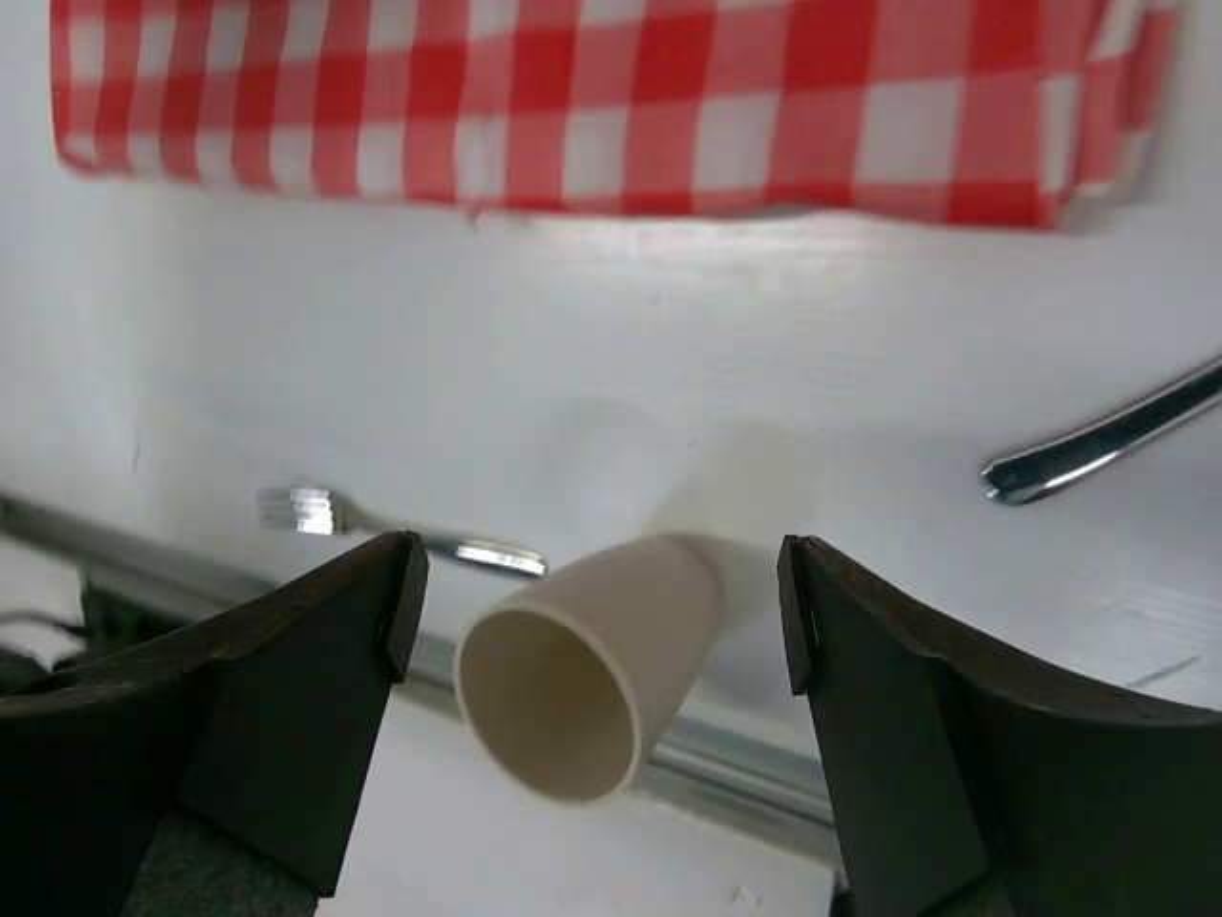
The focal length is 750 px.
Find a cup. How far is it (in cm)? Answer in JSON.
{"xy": [575, 673], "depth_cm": 30.8}
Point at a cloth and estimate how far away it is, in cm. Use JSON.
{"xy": [986, 113], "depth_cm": 21.7}
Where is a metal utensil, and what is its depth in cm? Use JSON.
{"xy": [316, 511], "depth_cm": 45.2}
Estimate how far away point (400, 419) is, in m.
0.401
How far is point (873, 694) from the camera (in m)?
0.099
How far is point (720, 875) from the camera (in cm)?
36.2
